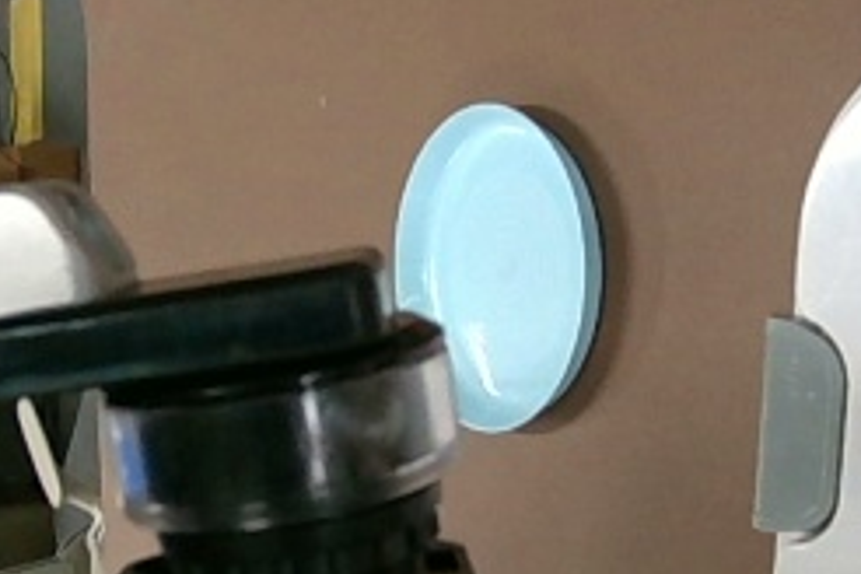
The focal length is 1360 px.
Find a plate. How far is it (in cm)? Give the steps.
Pixel: (495, 215)
Endpoints: (498, 106), (498, 432)
Span in the image = 432 - 106 = 326 px
Real span ≈ 17.8 cm
Depth = focal length * real span / span in the image = 1360 * 17.8 / 326 = 74.3 cm
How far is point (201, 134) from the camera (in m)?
1.11
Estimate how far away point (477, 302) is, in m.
0.77
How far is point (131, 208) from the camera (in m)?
1.24
